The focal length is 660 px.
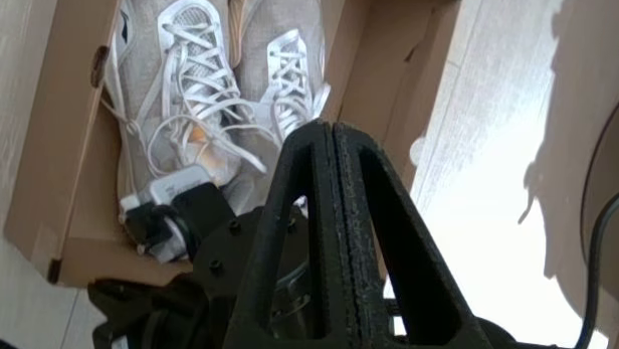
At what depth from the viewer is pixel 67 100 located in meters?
0.446

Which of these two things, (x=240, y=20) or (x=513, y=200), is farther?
(x=513, y=200)

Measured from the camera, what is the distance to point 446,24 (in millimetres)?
625

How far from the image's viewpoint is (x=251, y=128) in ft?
1.765

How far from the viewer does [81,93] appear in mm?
429

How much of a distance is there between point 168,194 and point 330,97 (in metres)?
0.249

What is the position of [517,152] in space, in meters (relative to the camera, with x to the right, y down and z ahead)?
(0.285, -0.031, 0.920)

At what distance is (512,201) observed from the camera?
3.076 feet

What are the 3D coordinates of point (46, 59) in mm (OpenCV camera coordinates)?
(-202, -88, 492)

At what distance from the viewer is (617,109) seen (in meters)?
1.064

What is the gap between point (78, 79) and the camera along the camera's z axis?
438 millimetres

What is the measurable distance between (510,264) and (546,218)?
9.7cm

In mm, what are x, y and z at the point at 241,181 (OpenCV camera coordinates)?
(-56, 6, 536)

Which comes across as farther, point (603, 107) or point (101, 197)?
point (603, 107)

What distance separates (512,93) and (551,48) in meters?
0.098

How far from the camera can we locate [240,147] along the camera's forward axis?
1.748ft

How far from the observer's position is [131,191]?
0.539m

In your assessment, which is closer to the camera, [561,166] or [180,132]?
[180,132]

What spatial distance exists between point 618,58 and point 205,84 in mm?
779

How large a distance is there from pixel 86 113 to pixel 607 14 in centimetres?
84.4

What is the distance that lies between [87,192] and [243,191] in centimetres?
13.1
